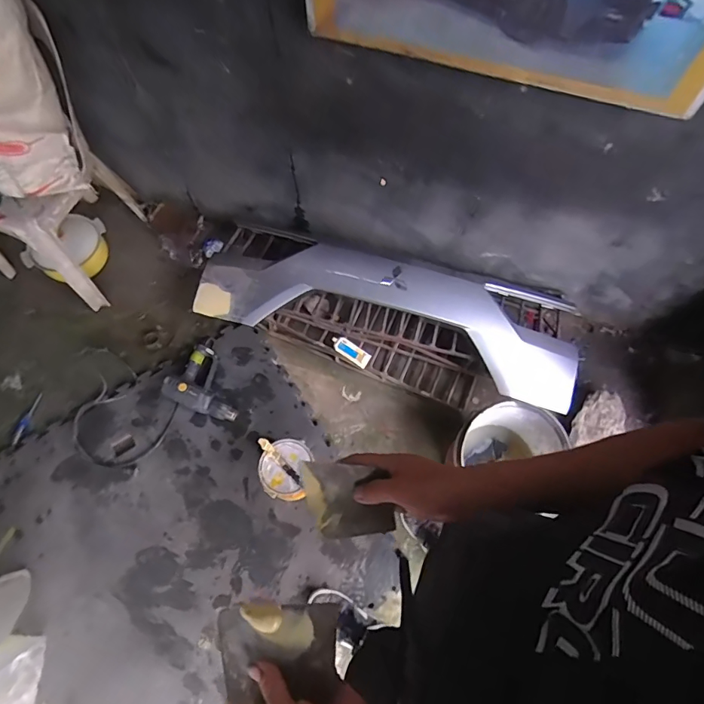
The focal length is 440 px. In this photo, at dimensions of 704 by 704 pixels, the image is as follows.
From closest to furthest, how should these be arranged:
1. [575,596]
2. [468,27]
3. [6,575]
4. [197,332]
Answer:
[575,596], [468,27], [6,575], [197,332]

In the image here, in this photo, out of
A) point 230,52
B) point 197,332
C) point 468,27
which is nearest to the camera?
point 468,27

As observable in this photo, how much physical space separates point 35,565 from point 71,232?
44.80 inches

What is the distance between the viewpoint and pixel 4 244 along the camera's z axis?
157.1cm

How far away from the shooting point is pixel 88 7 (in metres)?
1.124

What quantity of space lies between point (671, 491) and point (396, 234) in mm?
1341

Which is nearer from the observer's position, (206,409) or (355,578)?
(355,578)

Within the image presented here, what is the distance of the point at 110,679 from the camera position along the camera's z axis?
120.7 cm

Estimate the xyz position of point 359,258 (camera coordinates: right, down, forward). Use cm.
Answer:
(2.6, -30.2, 143.8)

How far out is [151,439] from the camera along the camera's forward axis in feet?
4.767

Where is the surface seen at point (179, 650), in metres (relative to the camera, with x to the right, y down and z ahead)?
(-0.473, 0.821, 1.220)

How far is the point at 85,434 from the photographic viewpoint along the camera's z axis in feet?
4.649

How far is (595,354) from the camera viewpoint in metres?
1.594

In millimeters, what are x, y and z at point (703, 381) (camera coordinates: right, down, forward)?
(1209, 102, 1526)

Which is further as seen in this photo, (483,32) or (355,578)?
(355,578)

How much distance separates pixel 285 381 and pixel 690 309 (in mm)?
1364

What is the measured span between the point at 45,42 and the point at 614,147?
4.861 feet

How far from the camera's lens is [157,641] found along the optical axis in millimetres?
1225

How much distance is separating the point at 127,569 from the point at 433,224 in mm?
1398

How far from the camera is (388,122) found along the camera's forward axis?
112.1 cm

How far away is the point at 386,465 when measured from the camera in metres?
0.471

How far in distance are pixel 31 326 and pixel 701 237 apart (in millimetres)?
2083
